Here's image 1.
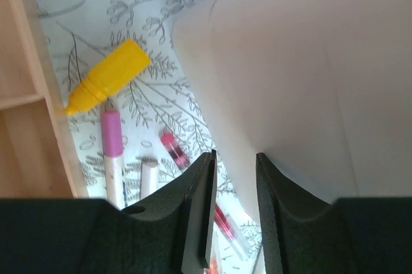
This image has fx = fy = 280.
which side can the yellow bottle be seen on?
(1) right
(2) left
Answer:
(2)
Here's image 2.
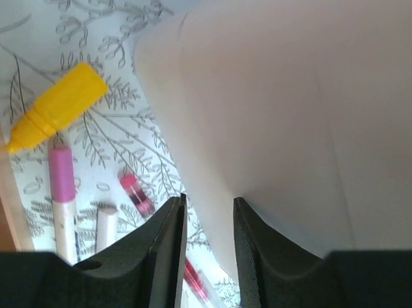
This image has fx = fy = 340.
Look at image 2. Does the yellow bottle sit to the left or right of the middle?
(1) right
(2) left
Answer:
(2)
